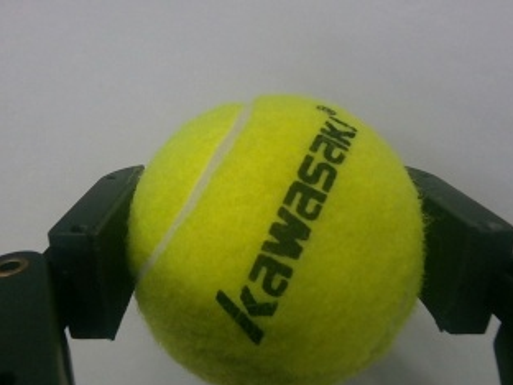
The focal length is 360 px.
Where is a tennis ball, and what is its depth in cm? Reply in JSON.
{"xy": [275, 241], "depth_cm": 6.5}
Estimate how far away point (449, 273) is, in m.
0.078
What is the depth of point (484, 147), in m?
0.148
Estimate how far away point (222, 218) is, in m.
0.067
